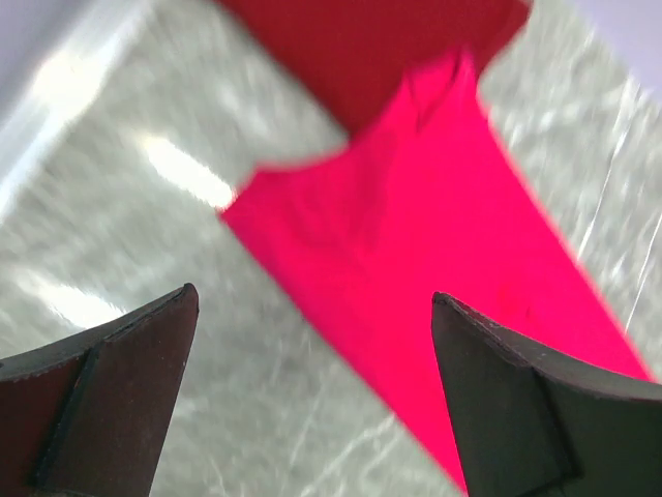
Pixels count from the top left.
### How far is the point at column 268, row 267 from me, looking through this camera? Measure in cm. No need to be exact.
The depth is 33 centimetres.

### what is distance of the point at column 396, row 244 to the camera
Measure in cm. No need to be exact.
That's 37 centimetres.

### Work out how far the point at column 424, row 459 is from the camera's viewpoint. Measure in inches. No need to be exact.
I'd estimate 16 inches.

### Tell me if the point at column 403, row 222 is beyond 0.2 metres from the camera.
Yep.

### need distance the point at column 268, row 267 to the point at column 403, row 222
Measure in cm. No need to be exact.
About 13 centimetres.

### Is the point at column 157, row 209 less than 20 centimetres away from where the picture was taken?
Nope.

